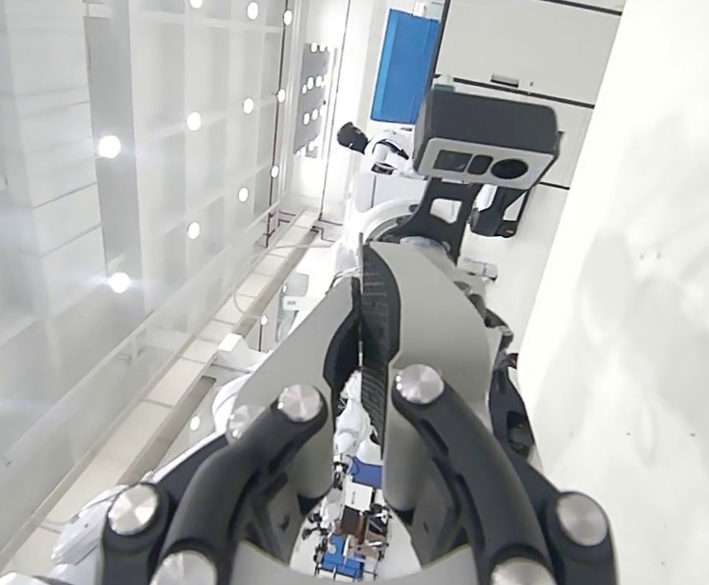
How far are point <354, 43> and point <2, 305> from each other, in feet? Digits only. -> 17.1
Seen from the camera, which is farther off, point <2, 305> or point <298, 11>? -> point <298, 11>
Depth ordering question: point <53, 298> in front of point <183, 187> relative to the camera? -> yes
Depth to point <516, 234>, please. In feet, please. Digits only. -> 11.6
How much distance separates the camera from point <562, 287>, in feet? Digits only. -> 1.7
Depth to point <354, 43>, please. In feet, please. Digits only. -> 19.9
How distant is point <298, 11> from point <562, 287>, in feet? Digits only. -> 22.2
